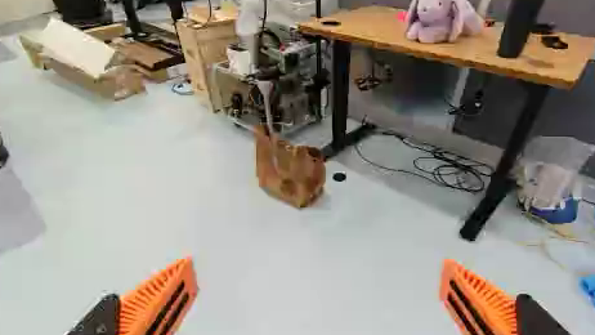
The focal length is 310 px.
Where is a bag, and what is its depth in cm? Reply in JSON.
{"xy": [291, 172], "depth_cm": 140.3}
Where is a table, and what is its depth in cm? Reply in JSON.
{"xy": [381, 32], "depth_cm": 121.2}
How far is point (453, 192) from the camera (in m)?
1.56
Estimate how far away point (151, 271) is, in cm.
119.4
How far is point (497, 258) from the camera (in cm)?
123.3
